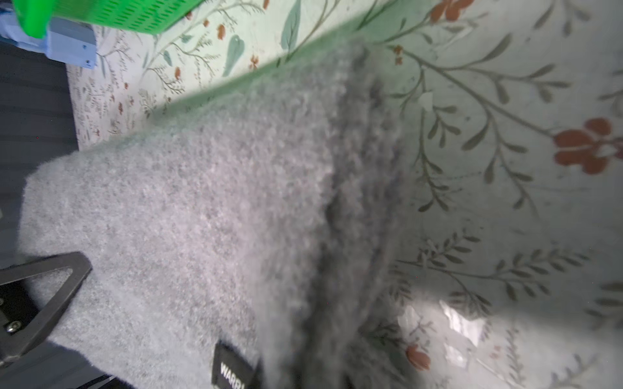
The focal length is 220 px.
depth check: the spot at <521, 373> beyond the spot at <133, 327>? no
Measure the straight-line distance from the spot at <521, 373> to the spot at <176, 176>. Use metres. 0.176 m
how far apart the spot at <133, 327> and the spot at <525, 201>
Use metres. 0.264 m
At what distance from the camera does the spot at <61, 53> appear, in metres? 0.335 m
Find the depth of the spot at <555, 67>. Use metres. 0.086 m
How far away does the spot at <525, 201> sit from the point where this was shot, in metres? 0.094 m
